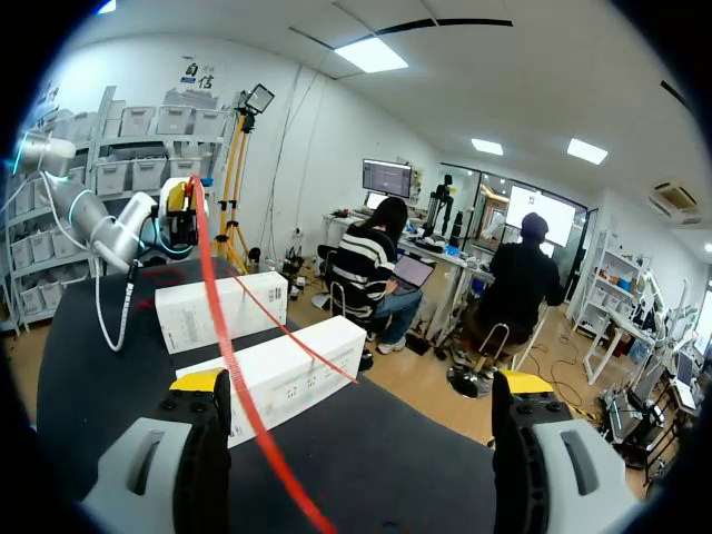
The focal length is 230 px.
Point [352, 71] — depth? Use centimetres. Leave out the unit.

218.7

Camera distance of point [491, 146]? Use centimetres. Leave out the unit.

351.9

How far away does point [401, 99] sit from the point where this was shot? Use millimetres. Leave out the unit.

2847

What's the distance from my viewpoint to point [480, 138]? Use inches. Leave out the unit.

136.1

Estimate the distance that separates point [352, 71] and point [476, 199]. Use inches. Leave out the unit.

161.7

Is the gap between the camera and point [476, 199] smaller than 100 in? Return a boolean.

False

